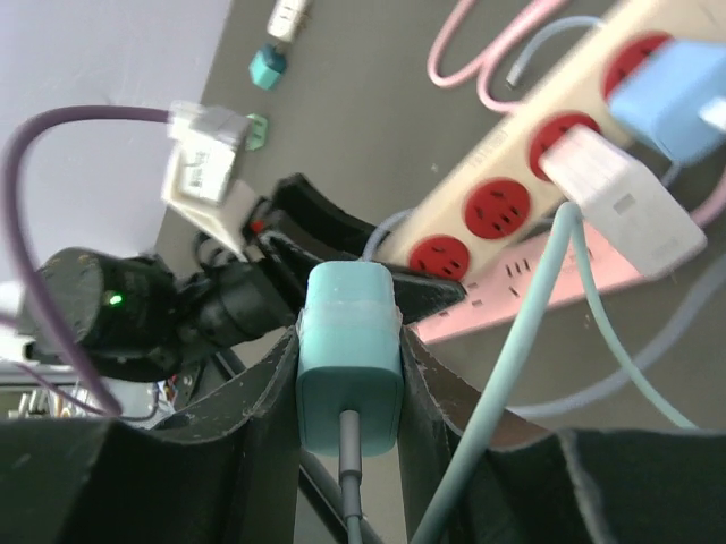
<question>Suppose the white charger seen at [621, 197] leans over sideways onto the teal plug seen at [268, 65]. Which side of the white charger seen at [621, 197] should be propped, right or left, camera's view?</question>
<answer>left</answer>
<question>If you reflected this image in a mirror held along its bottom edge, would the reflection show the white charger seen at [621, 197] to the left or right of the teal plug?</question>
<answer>right</answer>
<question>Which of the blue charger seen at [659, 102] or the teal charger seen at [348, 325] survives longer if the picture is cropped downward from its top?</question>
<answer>the teal charger</answer>
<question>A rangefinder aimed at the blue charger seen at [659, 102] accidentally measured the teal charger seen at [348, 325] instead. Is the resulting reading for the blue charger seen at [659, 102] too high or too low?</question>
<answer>too low</answer>
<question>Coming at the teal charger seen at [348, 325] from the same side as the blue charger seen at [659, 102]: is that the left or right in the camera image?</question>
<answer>right</answer>
